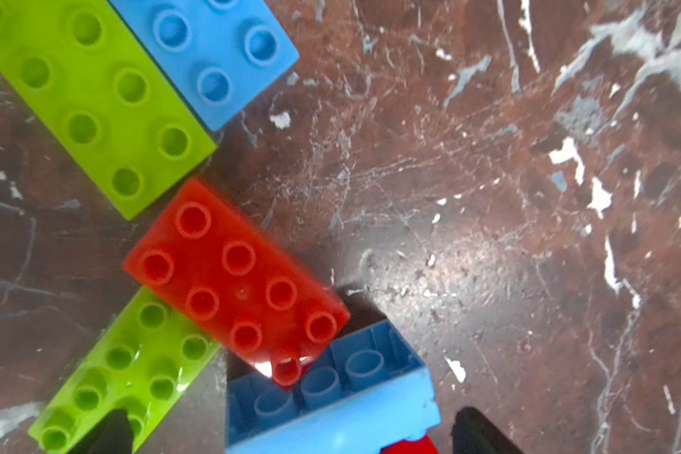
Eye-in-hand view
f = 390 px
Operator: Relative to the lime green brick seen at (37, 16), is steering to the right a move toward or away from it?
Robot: away from
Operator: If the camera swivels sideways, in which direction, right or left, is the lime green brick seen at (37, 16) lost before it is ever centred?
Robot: right
